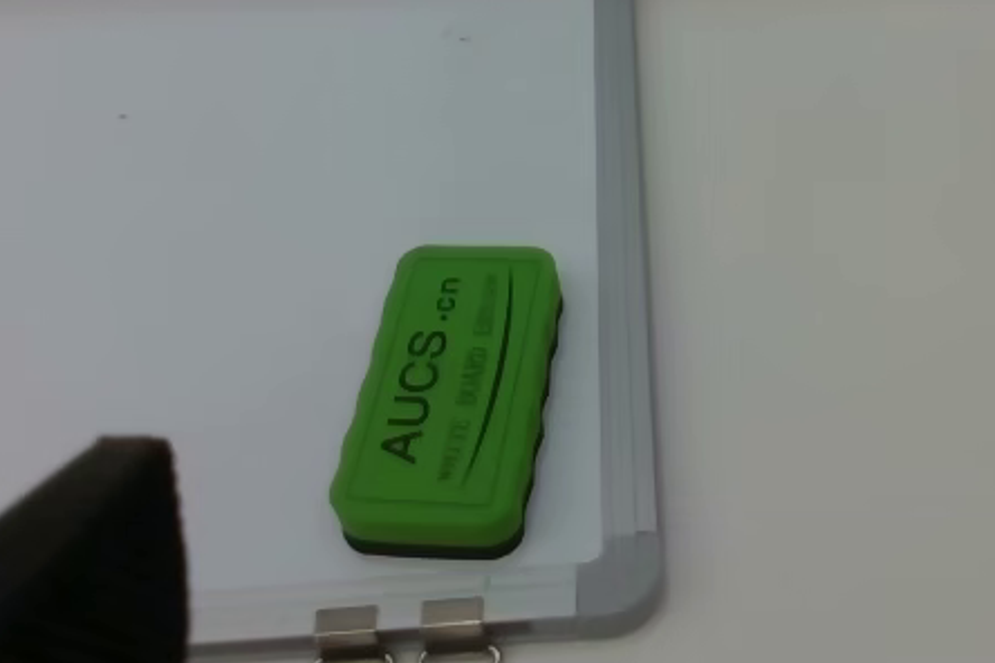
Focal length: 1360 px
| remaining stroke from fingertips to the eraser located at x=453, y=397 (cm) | 26.3 |
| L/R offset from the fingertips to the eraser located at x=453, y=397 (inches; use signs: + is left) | +1.6 |
